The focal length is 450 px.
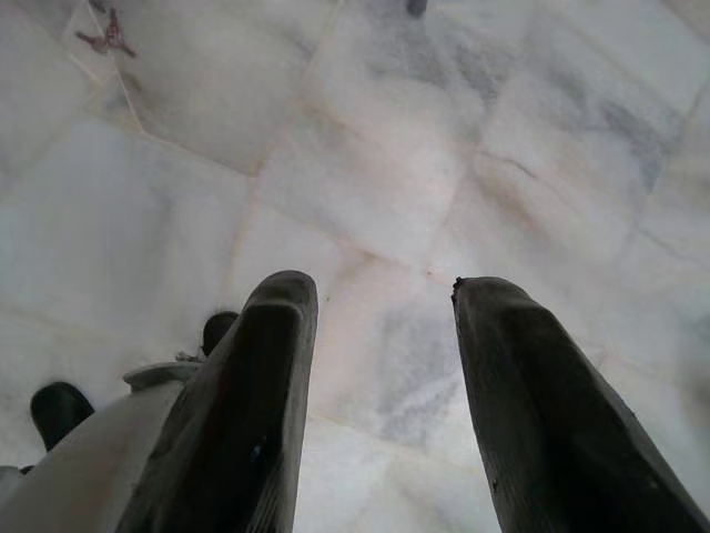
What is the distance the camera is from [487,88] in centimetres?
68.2

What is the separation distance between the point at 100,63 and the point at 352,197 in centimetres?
40.0

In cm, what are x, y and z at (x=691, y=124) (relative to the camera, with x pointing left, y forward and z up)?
(-55.3, 73.0, 22.8)

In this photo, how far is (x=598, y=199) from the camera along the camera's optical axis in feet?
2.33

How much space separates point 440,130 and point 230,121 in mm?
312

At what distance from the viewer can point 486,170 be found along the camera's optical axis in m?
0.69

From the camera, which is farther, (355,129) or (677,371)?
(677,371)

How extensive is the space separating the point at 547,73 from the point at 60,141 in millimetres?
728

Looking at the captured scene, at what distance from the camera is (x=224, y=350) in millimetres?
69

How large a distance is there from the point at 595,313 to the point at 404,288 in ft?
1.06

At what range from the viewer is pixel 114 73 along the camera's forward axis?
0.62m

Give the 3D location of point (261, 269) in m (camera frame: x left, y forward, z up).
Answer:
(0.137, 0.648, -0.009)

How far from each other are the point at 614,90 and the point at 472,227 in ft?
1.06

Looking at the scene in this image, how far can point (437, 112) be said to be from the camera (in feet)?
2.21

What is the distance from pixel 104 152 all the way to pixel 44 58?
0.15 meters

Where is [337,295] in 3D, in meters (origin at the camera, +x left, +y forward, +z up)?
(0.027, 0.663, -0.048)

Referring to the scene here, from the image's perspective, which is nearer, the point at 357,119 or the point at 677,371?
the point at 357,119

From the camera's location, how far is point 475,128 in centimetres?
68.1

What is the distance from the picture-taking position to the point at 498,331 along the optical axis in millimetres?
74

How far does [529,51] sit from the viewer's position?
68.9cm
